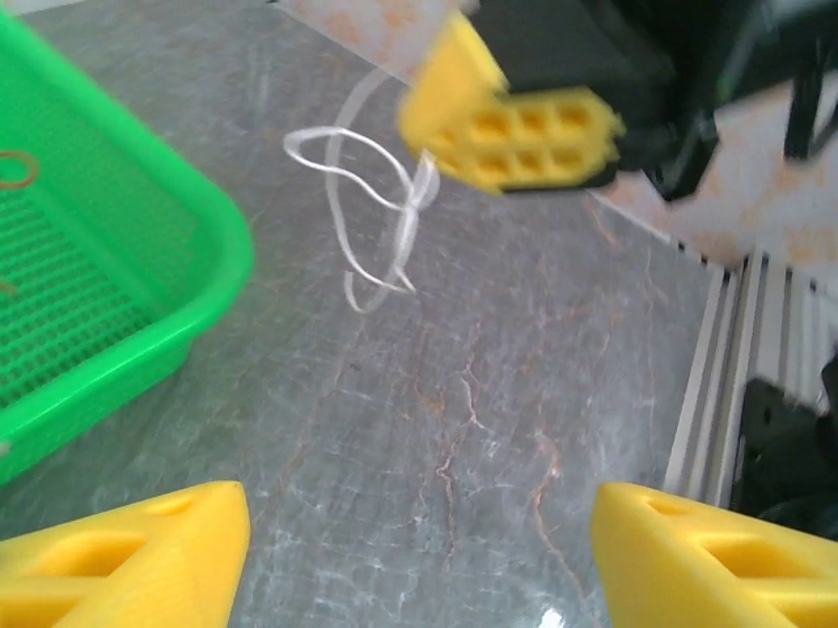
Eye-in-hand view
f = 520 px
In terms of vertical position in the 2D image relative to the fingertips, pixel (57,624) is further down.
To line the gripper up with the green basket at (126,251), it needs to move 19.5 cm left.
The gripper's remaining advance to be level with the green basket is 25.2 cm.
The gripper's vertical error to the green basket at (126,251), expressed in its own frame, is 3.8 cm down.
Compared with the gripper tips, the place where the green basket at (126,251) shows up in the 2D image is higher.
